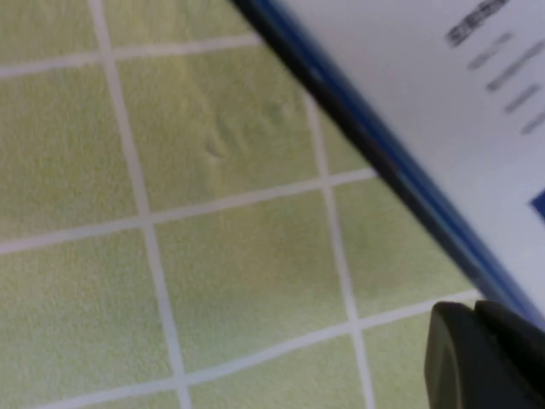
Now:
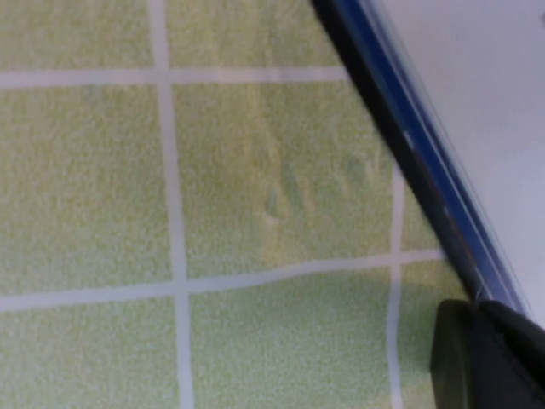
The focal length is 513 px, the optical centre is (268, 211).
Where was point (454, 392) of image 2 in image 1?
on the gripper
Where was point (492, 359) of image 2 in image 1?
on the gripper
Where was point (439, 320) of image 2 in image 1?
on the gripper
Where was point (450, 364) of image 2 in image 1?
on the gripper
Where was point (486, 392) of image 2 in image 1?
on the gripper
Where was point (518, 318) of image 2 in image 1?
on the gripper
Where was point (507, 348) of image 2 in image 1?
on the gripper
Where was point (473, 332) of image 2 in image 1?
on the gripper
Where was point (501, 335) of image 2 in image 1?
on the gripper
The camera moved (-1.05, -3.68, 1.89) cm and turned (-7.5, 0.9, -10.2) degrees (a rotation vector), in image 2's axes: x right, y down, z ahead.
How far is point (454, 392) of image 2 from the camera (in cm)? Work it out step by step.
In image 1: it moves with the camera, so can't triangulate
Estimated depth ≈ 9.7 cm
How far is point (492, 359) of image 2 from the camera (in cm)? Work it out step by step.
In image 1: it moves with the camera, so can't triangulate
Estimated depth ≈ 8.6 cm
